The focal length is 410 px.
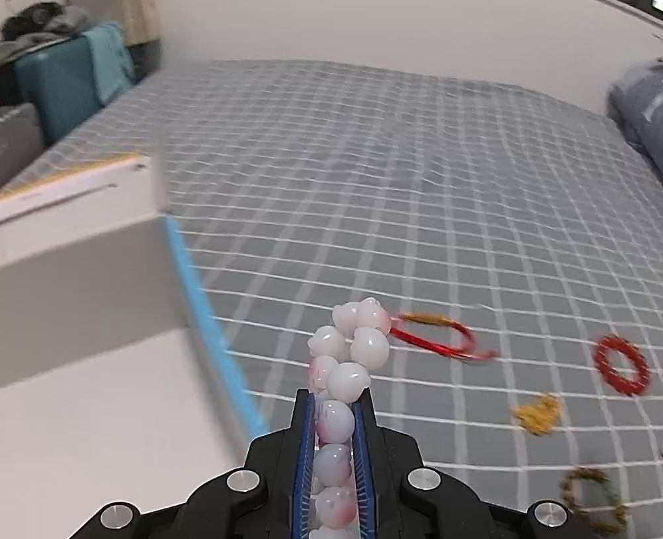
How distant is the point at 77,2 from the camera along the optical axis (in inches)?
37.20

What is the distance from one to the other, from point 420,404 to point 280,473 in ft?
0.806

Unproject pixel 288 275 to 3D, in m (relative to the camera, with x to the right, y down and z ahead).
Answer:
(-0.044, 0.006, 0.427)

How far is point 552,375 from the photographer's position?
32.8 centimetres

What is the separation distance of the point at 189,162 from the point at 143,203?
23.0 cm

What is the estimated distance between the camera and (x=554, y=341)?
36.4cm

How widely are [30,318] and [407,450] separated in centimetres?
31.4

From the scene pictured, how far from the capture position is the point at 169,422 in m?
0.277

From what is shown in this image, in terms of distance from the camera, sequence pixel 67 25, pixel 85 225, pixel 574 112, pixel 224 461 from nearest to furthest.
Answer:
pixel 224 461, pixel 85 225, pixel 67 25, pixel 574 112

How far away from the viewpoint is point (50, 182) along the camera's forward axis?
1.399 ft

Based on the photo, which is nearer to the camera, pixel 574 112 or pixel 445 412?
pixel 445 412

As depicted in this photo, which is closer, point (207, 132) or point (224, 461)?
point (224, 461)

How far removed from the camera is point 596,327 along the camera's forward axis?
0.382m

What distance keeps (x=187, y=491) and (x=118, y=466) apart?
5.9 cm

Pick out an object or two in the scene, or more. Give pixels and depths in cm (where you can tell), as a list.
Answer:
- red cord bracelet (434,339)
- open white box (22,449): 23.5 cm
- grey checked bedsheet (401,189): 61.6 cm
- red bead ring (624,366)
- green-yellow bracelet (594,502)

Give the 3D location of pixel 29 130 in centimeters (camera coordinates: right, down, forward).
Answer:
(-71.0, -34.9, 73.5)

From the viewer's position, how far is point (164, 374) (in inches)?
12.24

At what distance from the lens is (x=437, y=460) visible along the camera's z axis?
26.3 cm
